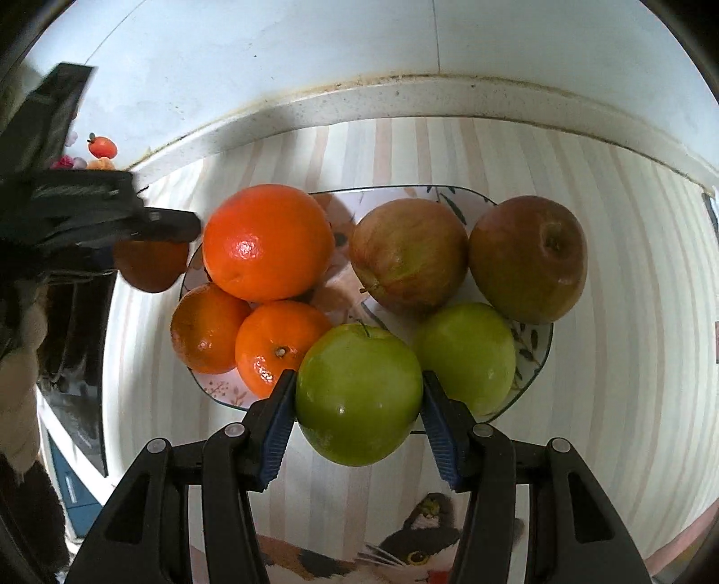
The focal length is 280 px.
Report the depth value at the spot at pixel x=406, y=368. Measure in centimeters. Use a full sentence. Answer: Seen from the camera, the spot at pixel x=406, y=368 lies at a depth of 10.2 centimeters.
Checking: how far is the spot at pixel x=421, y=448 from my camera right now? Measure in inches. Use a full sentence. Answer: The range from the camera to the spot at pixel x=421, y=448 is 6.5 inches.
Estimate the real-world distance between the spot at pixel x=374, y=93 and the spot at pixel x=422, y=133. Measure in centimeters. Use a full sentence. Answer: The actual distance between the spot at pixel x=374, y=93 and the spot at pixel x=422, y=133 is close to 6.1 centimeters.
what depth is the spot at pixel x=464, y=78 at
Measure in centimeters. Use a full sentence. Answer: The spot at pixel x=464, y=78 lies at roughly 17.6 centimeters from the camera.
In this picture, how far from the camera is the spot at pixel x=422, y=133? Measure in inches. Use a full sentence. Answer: The estimated depth of the spot at pixel x=422, y=133 from the camera is 8.6 inches.
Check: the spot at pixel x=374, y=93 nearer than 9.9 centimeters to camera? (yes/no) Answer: no
